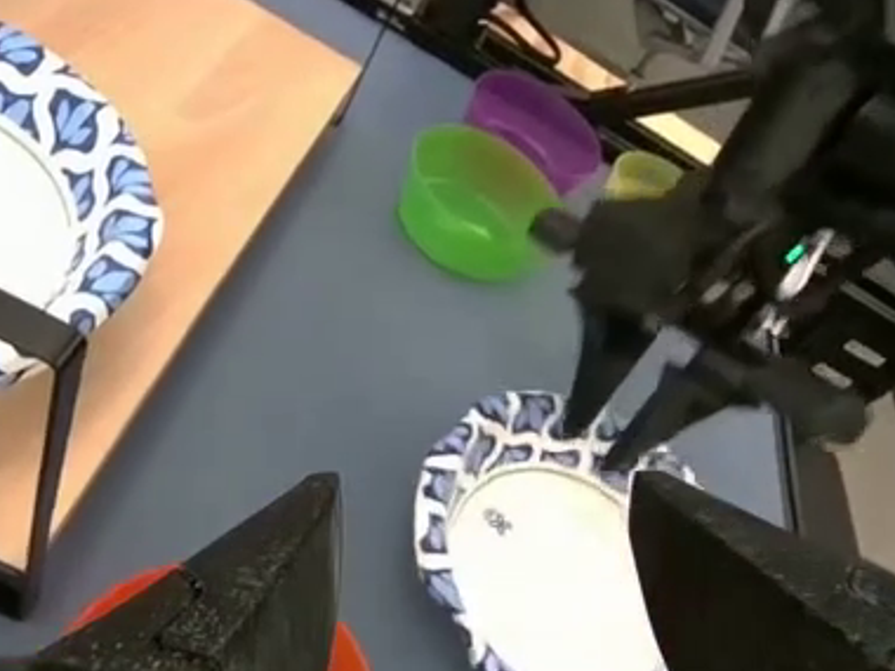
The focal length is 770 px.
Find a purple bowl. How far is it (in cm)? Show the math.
Location: (519, 109)
Edges: (477, 80), (597, 171)
Span in pixels = sqrt((597 - 477)^2 + (171 - 80)^2) = 151 px
Actual span ≈ 12.6 cm
Distance = focal length * actual span / span in pixels = 770 * 12.6 / 151 = 64.3 cm
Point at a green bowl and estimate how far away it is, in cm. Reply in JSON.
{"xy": [476, 191], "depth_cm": 54.0}
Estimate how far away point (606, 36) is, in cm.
249.5
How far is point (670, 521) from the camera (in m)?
0.094
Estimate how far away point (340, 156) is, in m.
0.543
